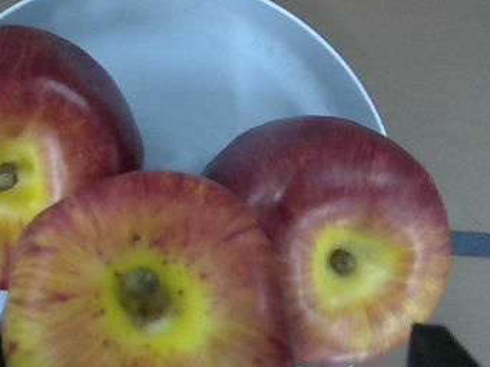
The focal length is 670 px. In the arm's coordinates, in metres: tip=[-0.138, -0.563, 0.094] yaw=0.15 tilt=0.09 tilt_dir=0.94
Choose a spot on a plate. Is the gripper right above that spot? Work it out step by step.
Plate: at (208, 59)
Going straight down, the gripper lands at: (201, 344)
Gap right in the picture ≈ 0.014 m
Gap up in the picture ≈ 0.072 m
Picture right, in the arm's axes = (cos(yaw), sin(yaw)) = (cos(0.15), sin(0.15)) = (0.989, 0.149)
Picture up, in the arm's axes = (-sin(yaw), cos(yaw)) = (-0.149, 0.989)
Move = gap right · picture right + gap up · picture up = 0.014 · (0.989, 0.149) + 0.072 · (-0.149, 0.989) = (0.003, 0.073) m
New position = tip + move = (-0.138, -0.563) + (0.003, 0.073) = (-0.135, -0.490) m
Distance to move = √(0.003² + 0.073²) = 0.073 m
Lined up (within 0.02 m)? 0.073 ≥ 0.02, so no
